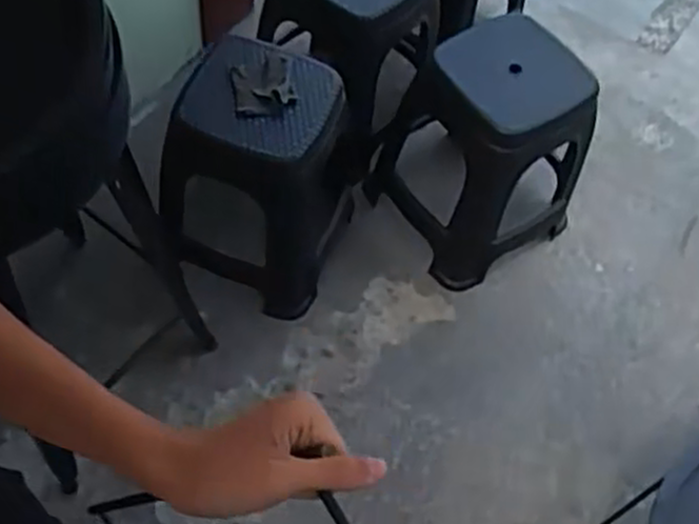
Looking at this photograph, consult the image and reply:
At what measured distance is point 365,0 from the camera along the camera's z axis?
1784 mm

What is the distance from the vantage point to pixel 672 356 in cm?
185.6

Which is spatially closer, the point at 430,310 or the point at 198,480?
the point at 198,480

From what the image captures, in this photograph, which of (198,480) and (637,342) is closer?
(198,480)

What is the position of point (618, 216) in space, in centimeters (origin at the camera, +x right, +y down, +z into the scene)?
(66.9, -11.4, 209.4)

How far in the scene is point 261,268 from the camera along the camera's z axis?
1.724 metres

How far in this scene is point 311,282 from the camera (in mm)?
1800

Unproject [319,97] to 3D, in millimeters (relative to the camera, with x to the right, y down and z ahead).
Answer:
(-57, -314, 1576)

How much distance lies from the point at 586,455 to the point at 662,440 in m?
0.160

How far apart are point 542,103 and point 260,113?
541mm

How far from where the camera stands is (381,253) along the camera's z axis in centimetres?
197.2

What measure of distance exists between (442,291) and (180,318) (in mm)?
593

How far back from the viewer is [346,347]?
5.992 feet

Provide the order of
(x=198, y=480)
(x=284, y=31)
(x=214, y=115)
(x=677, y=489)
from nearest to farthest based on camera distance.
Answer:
(x=198, y=480) → (x=677, y=489) → (x=214, y=115) → (x=284, y=31)

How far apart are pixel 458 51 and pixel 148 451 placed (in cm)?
136.7

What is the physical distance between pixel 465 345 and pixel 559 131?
1.666 ft

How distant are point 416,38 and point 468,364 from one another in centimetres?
83.7

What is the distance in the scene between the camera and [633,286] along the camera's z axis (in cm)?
198.1

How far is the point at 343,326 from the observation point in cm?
185.3

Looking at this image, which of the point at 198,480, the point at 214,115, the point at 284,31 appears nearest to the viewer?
the point at 198,480

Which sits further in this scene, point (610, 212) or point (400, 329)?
point (610, 212)

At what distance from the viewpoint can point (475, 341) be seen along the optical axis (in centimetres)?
185.4

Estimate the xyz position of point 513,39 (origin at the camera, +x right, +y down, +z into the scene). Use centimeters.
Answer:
(33.2, -45.2, 169.8)
